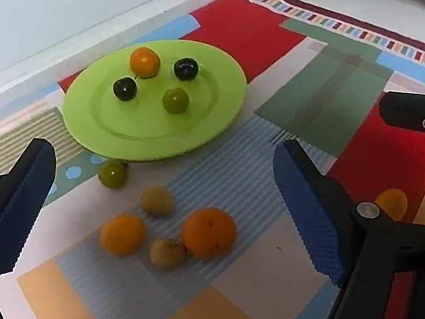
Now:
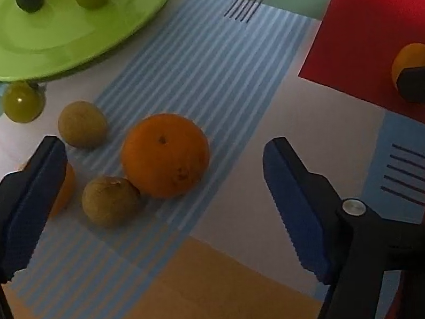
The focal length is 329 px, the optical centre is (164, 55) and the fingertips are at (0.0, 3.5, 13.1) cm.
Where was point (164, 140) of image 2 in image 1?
[211, 224]
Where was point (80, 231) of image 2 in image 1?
[140, 267]
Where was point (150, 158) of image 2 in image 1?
[202, 233]
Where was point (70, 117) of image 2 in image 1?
[150, 195]
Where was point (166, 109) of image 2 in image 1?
[216, 203]
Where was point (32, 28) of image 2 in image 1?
[123, 115]
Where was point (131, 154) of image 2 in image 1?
[191, 228]
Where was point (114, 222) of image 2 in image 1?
[167, 266]
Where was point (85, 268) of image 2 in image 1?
[137, 292]
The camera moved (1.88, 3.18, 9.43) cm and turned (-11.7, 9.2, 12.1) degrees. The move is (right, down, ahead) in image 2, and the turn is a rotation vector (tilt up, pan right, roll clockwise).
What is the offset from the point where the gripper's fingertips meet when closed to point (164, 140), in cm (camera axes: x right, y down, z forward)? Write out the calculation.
Match in image 1: (211, 224)
Lens distortion: too large to triangulate
Estimated depth ≈ 14.3 cm
Right of the camera = (x - centre x) · depth / focal length = (164 - 164) · 14.3 / 329 = 0.0 cm
Down from the camera = (y - centre y) · depth / focal length = (140 - 55) · 14.3 / 329 = 3.7 cm
Offset = (right, down, depth) - fingertips = (0.0, 3.7, 14.3) - (0.0, 3.5, 13.1) = (0.0, 0.2, 1.2) cm
Between the fingers? maybe
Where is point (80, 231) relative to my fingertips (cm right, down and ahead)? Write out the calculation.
Match in image 1: (140, 267)
Lens distortion: too large to triangulate
Estimated depth ≈ 15.1 cm
Right of the camera ≈ -4.4 cm
Down from the camera ≈ 9.2 cm
Offset = (right, down, depth) - fingertips = (-4.4, 9.2, 15.1) - (0.0, 3.5, 13.1) = (-4.4, 5.7, 2.0) cm
Between the fingers? no
